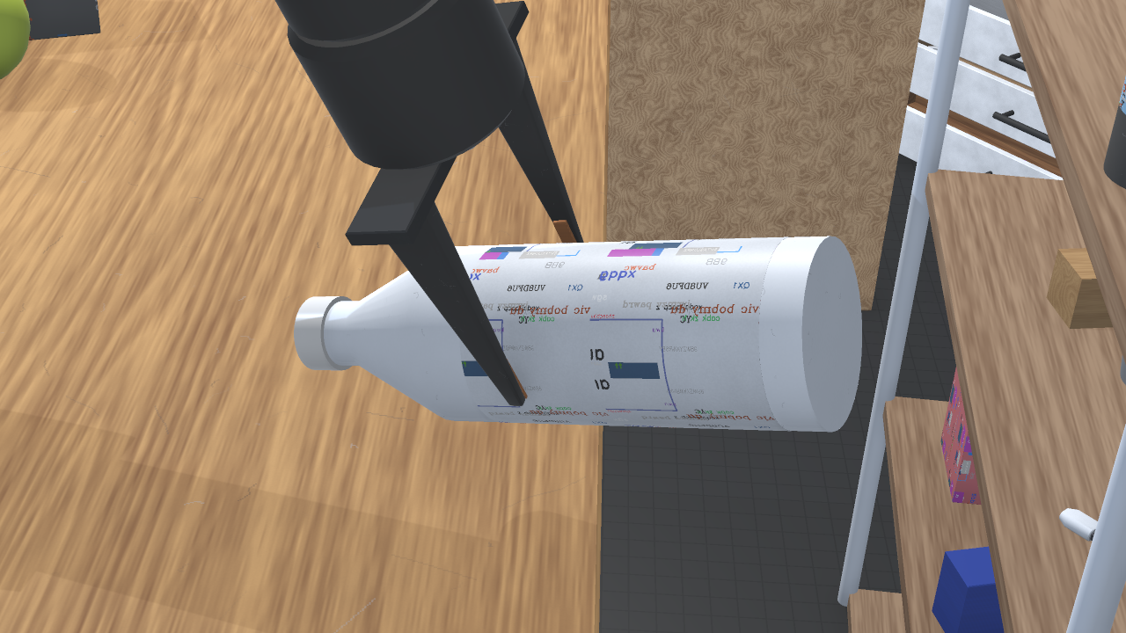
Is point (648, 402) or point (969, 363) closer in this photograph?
point (648, 402)

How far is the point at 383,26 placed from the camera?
486 millimetres

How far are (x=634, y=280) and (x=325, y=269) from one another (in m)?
0.330

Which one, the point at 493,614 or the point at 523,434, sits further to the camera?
the point at 523,434

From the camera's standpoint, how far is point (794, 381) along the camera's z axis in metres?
0.542

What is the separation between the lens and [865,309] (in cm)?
229.2

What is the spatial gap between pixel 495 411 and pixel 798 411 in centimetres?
11.9

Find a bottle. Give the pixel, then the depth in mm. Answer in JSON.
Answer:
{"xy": [621, 334], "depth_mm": 566}

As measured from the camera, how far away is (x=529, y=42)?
3.726 ft

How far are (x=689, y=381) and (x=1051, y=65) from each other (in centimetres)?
60.5

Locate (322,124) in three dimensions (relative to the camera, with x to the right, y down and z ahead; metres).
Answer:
(-0.149, -0.119, 1.011)

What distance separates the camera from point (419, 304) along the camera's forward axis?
0.606 meters

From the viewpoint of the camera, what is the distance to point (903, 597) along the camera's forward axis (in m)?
1.399

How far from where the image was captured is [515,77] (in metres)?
0.525

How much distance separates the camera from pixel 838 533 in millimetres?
1879

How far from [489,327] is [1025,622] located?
0.553 meters

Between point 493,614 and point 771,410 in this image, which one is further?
point 493,614

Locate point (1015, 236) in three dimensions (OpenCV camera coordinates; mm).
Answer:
(387, -69, 1400)
